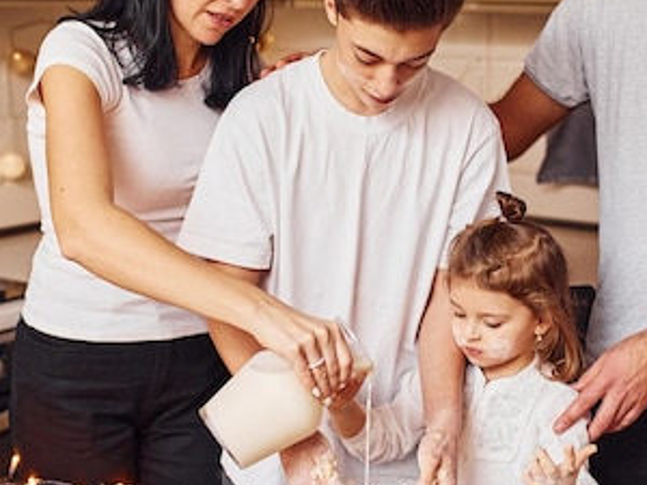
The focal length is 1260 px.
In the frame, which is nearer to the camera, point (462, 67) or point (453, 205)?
point (453, 205)

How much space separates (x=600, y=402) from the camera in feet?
5.68

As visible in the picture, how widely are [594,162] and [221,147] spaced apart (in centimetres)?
165

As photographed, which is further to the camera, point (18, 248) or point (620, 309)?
point (18, 248)

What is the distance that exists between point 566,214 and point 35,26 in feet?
4.54

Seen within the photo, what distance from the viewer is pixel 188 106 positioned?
190 cm

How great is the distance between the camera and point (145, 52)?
1.82 meters

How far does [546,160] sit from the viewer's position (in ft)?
10.3

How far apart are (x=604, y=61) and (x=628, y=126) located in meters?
0.11

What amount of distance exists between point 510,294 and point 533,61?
0.49 metres

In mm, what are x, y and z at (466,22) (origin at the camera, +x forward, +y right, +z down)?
(3358, 385, -590)

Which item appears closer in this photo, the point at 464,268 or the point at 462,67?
the point at 464,268

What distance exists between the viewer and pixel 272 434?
1.35 m

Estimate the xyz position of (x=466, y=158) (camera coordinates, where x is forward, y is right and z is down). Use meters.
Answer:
(1.70, 0.20, -0.11)

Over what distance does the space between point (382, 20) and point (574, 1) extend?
0.58 meters

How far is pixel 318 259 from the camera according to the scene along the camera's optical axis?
1.66 m

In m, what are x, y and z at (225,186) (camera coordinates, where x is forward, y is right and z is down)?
(1.63, -0.13, -0.07)

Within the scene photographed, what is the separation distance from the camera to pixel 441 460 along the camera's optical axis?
4.86ft

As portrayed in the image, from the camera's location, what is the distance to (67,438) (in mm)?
1944

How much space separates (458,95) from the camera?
1.72 metres

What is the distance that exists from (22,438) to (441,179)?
81 cm
